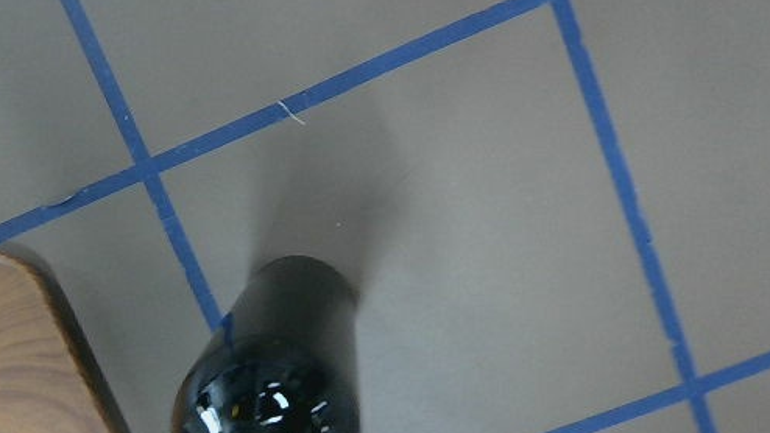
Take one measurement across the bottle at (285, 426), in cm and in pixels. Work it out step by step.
Actual span ≈ 6.9 cm
Endpoints: (173, 422), (357, 429)
Span in pixels = √((357 - 173)² + (429 - 422)²) = 184 px
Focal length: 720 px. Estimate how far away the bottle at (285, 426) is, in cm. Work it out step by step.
Distance from the camera = focal length × actual span / span in pixels = 720 × 6.9 / 184 = 27.0 cm
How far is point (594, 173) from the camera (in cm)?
39.7
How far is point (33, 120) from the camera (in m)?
0.409
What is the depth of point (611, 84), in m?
0.388
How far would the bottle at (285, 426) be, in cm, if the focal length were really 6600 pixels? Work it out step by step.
Distance from the camera = focal length × actual span / span in pixels = 6600 × 6.9 / 184 = 247.5 cm
